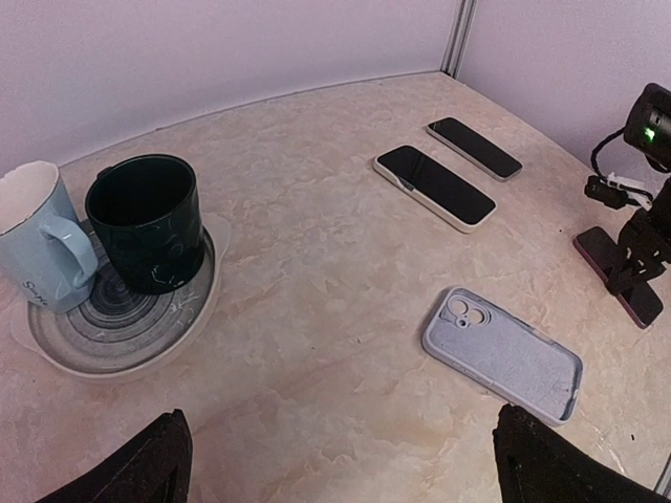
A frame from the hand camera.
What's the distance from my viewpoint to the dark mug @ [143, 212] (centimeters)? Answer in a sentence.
The dark mug @ [143, 212] has a depth from the camera of 29.8cm.

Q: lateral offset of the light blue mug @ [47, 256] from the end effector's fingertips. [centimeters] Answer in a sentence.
The arm's lateral step to align the jaws with the light blue mug @ [47, 256] is 20.3cm left.

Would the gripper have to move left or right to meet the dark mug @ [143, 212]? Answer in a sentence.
The side of the gripper that the dark mug @ [143, 212] is on is the left.

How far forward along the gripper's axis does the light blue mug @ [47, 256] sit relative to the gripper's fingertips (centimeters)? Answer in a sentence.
Projected onto the approach axis, the distance from the fingertips to the light blue mug @ [47, 256] comes to 12.2cm.

